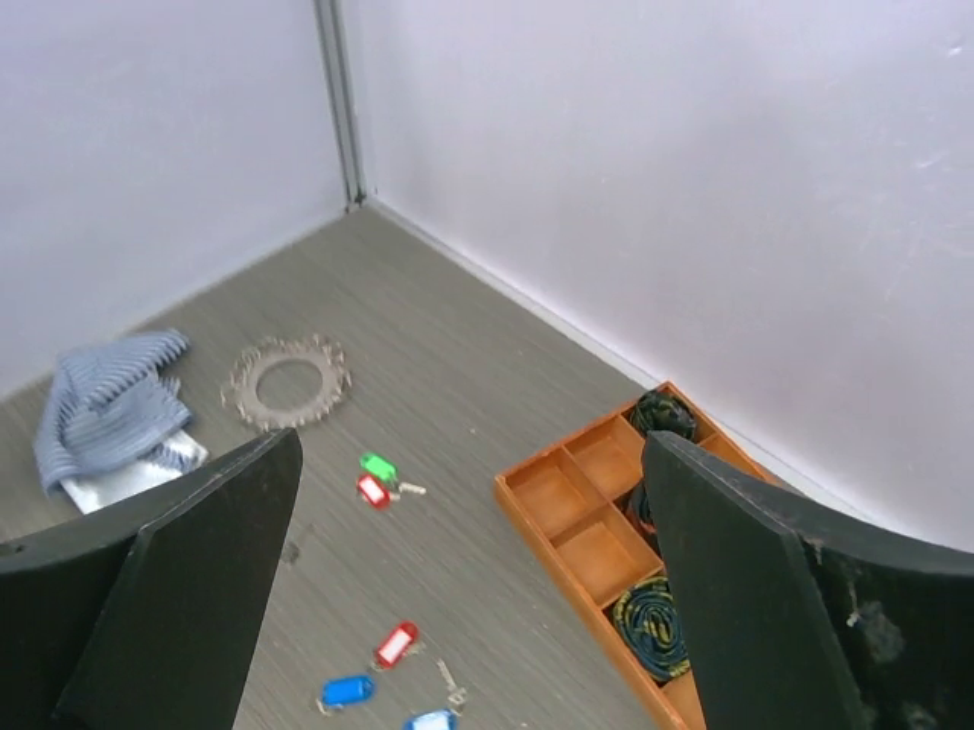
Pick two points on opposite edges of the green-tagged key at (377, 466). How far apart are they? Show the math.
Real size ≈ 5.3 cm
Endpoints: (361, 456), (397, 479)
Size in pixels = √((397 − 361)² + (479 − 456)²) = 43 px
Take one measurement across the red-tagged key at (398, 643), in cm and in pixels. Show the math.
Real size ≈ 5.0 cm
Endpoints: (377, 666), (414, 626)
Size in pixels = √((414 − 377)² + (666 − 626)²) = 54 px
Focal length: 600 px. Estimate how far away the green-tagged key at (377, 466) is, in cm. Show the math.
Distance from the camera = focal length × real size / size in pixels = 600 × 5.3 / 43 = 74.0 cm
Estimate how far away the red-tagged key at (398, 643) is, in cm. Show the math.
Distance from the camera = focal length × real size / size in pixels = 600 × 5.0 / 54 = 55.6 cm
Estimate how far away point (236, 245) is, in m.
0.975
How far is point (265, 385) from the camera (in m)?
0.788
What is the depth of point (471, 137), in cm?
81.9
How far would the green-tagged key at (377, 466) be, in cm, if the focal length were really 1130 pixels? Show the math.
Distance from the camera = focal length × real size / size in pixels = 1130 × 5.3 / 43 = 139.3 cm
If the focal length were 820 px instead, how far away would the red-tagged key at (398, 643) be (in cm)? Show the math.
Distance from the camera = focal length × real size / size in pixels = 820 × 5.0 / 54 = 75.9 cm
